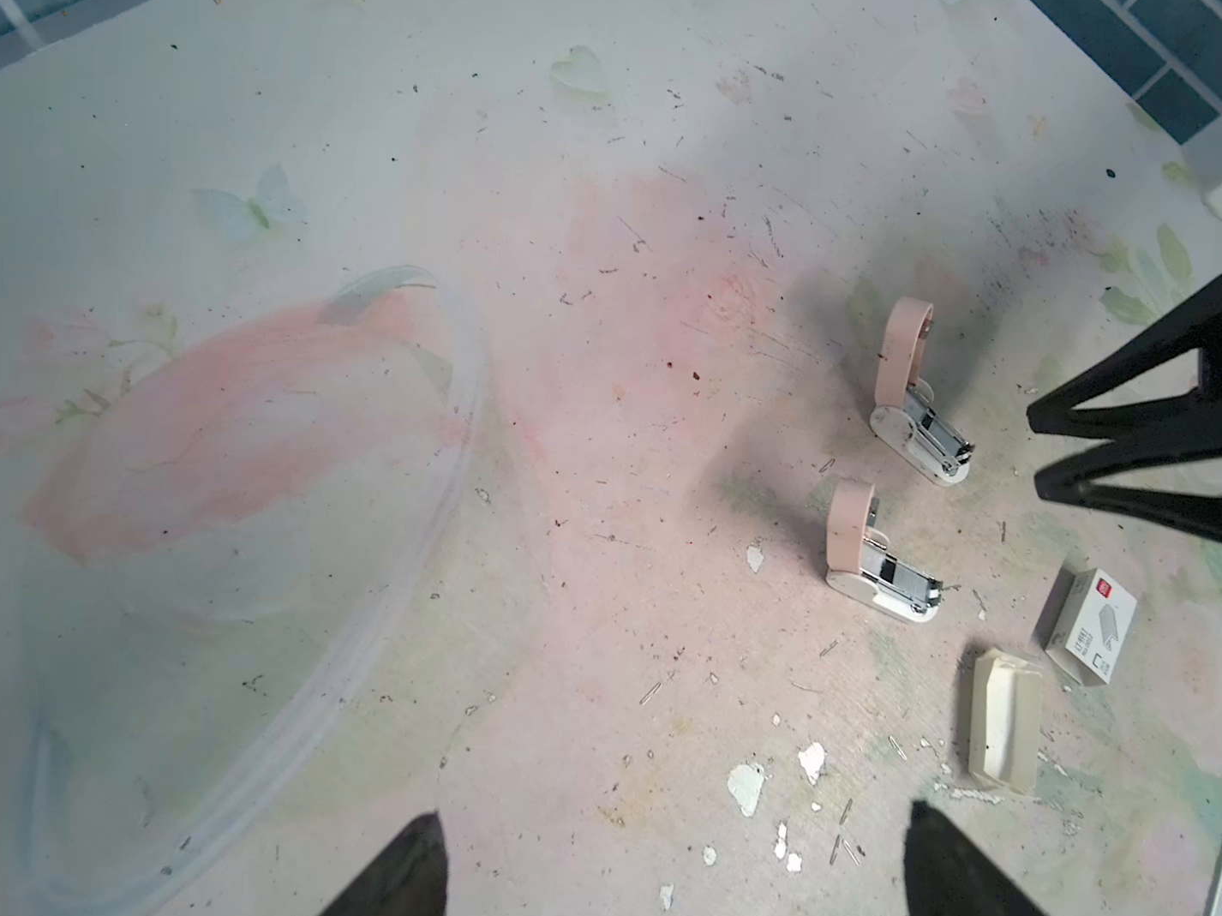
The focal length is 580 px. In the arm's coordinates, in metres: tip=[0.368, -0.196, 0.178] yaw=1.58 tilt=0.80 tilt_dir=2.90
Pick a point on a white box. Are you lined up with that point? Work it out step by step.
White box: pixel (1097, 614)
Where the gripper would land if lowered vertically: (569, 749)
Error right in the picture ≈ 0.293 m
Error up in the picture ≈ 0.059 m
Picture right, in the arm's axes = (cos(yaw), sin(yaw)) = (cos(1.58), sin(1.58)) = (-0.009, 1.000)
Picture up, in the arm's axes = (-sin(yaw), cos(yaw)) = (-1.000, -0.009)
Move = error right × picture right + error up × picture up = 0.293 × (-0.009, 1.000) + 0.059 × (-1.000, -0.009) = (-0.062, 0.292) m
New position = tip + move = (0.368, -0.196) + (-0.062, 0.292) = (0.306, 0.096) m
Distance to move = √((-0.062)² + 0.292²) = 0.299 m
Lined up (within 0.02 m)? 0.299 ≥ 0.02, so no
